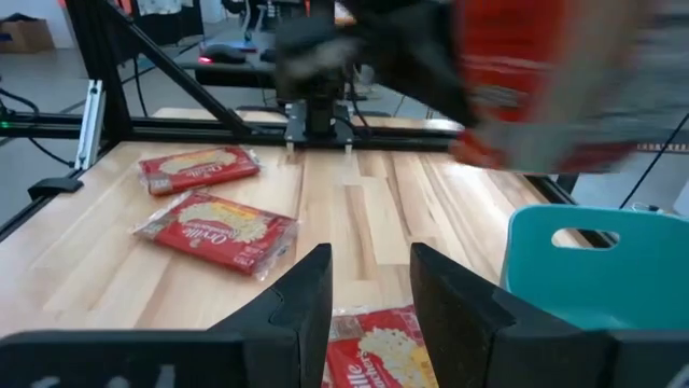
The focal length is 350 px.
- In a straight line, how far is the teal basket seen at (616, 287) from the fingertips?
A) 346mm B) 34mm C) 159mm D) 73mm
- A) 346mm
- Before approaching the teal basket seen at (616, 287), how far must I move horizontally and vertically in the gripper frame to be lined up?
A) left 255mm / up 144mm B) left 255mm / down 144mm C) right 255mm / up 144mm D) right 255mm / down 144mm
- D) right 255mm / down 144mm
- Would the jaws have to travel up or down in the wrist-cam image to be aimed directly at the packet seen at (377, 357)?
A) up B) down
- B) down
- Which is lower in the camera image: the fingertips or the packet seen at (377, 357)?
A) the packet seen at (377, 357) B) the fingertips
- A) the packet seen at (377, 357)
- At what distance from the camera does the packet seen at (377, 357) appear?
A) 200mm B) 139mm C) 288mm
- C) 288mm
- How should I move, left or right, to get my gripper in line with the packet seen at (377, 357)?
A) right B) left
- A) right
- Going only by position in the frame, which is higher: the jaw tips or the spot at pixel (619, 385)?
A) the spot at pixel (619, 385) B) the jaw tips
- B) the jaw tips
